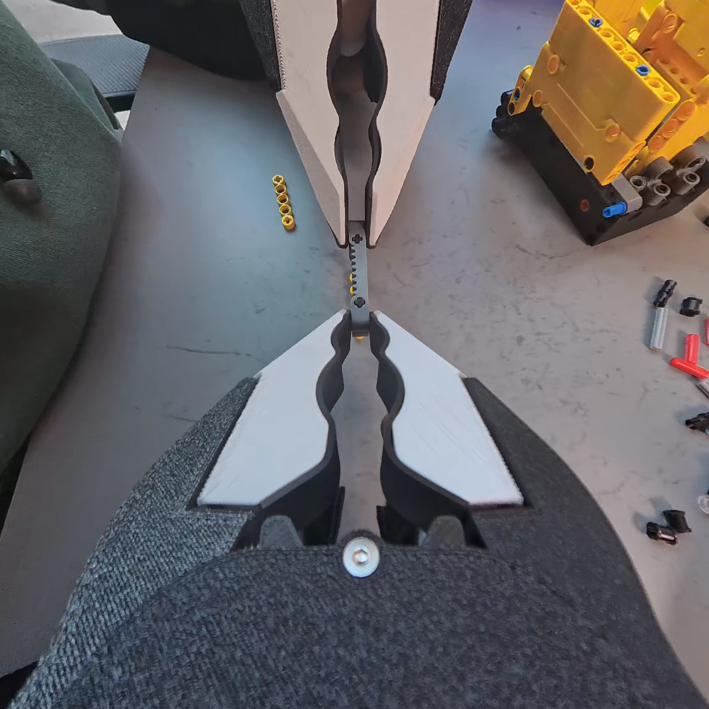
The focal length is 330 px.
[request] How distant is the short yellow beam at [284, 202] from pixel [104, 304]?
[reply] Somewhere around 12.2 centimetres.
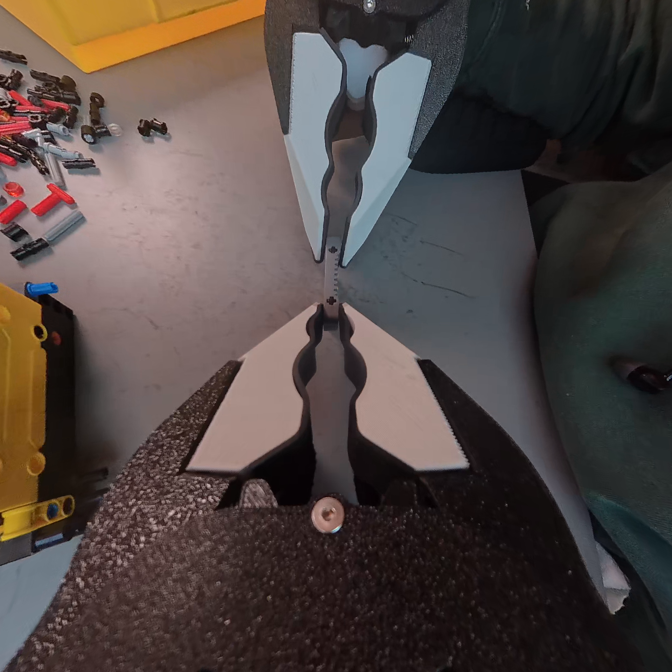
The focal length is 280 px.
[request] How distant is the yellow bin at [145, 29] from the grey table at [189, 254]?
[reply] Somewhere around 18.5 centimetres.
